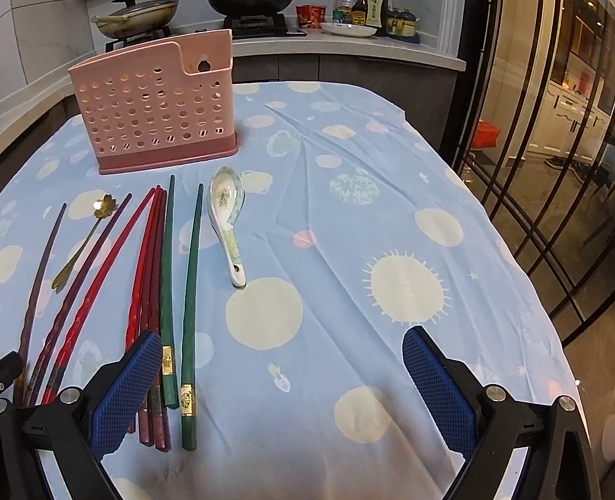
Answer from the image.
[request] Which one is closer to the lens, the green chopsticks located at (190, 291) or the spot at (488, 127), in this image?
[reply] the green chopsticks located at (190, 291)
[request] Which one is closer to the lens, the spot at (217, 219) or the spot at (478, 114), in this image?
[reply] the spot at (217, 219)
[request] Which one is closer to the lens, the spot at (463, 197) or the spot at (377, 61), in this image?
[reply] the spot at (463, 197)
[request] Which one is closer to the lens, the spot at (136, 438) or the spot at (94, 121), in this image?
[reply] the spot at (136, 438)
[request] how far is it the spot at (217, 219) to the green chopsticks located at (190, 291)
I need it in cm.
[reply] ~6.7 centimetres
